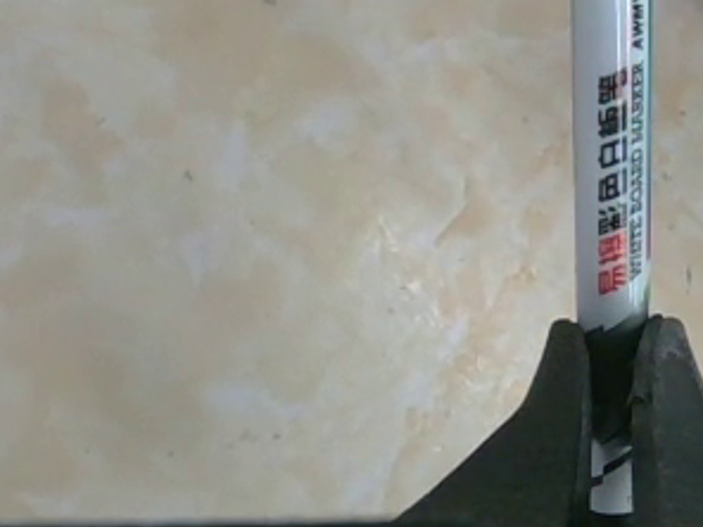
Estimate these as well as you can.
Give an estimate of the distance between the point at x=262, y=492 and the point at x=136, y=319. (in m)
0.06 m
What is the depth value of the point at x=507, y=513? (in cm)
8 cm
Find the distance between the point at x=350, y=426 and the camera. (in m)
0.32 m
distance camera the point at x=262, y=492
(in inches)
12 in
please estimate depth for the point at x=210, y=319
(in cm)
32 cm
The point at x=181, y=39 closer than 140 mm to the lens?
no
